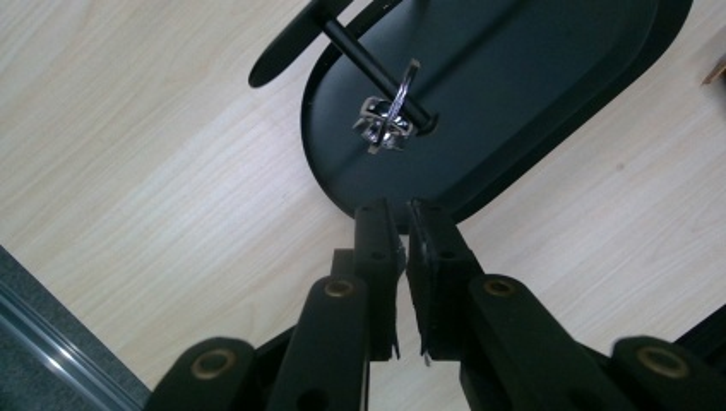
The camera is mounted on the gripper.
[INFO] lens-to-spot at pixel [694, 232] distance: 30 cm
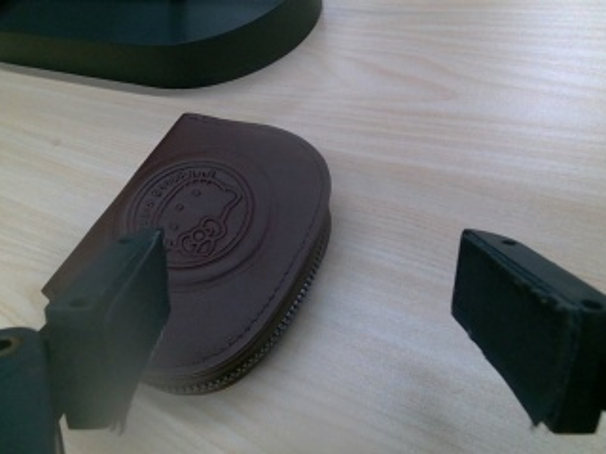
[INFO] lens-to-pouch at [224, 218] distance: 15 cm
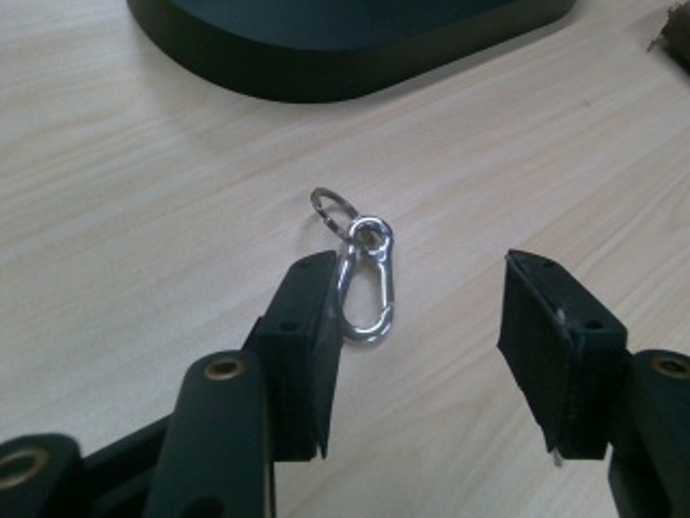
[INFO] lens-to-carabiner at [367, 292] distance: 18 cm
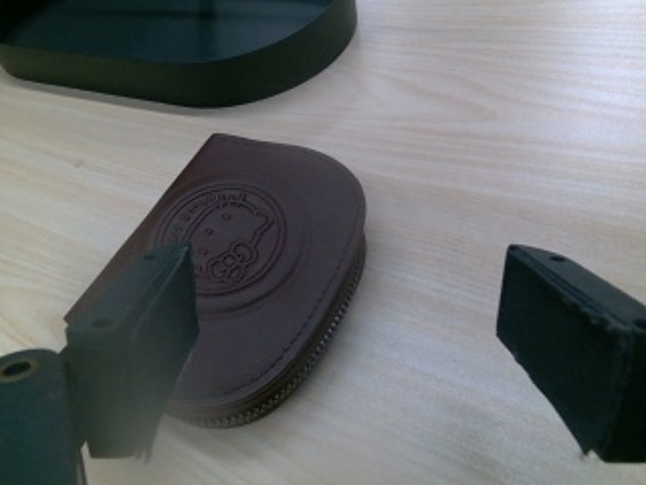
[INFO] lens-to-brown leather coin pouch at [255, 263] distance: 15 cm
